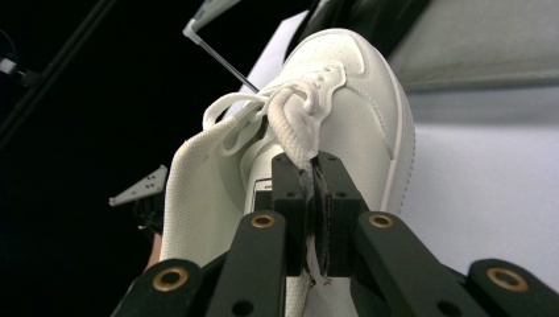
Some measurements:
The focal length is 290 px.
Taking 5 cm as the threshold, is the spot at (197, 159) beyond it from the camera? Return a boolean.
true
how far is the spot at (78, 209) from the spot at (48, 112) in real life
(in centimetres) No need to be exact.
Best guess: 37 cm.
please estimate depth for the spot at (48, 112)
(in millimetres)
Roughly 988 mm from the viewpoint.
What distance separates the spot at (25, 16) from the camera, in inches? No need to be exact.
It's roughly 36 in from the lens.
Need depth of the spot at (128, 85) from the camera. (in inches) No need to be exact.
The depth is 44 in.
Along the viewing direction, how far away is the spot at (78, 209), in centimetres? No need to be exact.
Looks like 109 cm.
